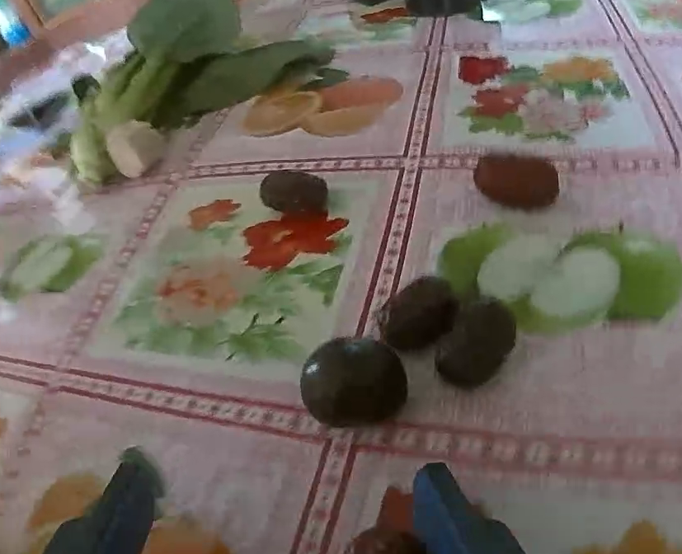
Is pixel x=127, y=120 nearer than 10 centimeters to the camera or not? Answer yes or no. No
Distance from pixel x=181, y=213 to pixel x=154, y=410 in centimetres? 10
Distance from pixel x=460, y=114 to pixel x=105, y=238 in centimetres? 18
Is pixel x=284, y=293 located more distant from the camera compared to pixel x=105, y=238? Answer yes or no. No
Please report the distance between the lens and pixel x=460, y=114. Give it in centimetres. 23
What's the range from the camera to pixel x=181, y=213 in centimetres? 23
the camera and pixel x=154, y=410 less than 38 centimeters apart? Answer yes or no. Yes
